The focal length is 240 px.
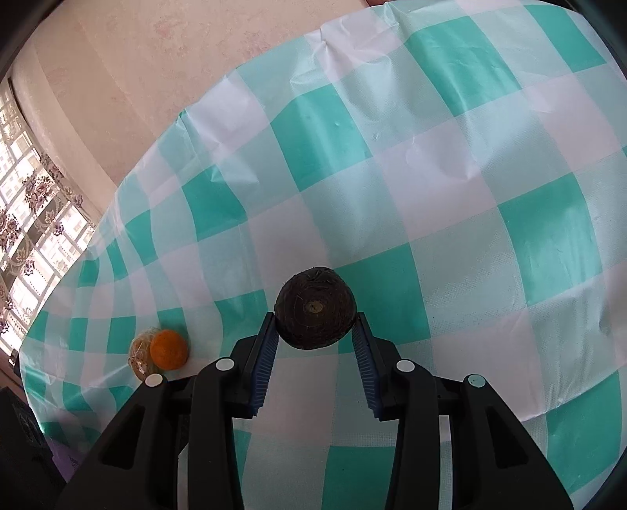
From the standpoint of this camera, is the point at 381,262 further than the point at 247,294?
No

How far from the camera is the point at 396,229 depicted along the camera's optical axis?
13.9 centimetres

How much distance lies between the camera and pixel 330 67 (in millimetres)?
117

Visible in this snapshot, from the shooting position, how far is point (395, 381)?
2.92 inches

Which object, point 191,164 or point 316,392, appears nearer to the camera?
point 316,392

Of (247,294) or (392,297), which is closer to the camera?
(392,297)

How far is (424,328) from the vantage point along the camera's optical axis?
11.9 centimetres

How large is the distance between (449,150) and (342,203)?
0.248 feet

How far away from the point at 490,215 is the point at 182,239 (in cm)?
24.5

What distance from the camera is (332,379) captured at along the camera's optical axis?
132 mm

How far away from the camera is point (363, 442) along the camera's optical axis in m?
0.10

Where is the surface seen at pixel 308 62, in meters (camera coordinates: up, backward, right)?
(0.128, -0.118, -0.004)

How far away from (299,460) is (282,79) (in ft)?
0.78

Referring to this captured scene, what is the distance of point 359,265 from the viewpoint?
15.4 cm

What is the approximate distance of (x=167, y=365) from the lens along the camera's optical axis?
7.45 inches

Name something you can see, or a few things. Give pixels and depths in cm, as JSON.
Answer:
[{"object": "cloth", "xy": [450, 176], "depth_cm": 11.6}, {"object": "dark brown round fruit", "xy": [315, 308], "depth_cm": 11.3}, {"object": "wrapped fruit", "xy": [141, 353], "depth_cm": 18.8}]

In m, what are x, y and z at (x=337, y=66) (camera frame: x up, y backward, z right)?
(0.122, -0.116, 0.014)

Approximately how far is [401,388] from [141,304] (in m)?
0.32
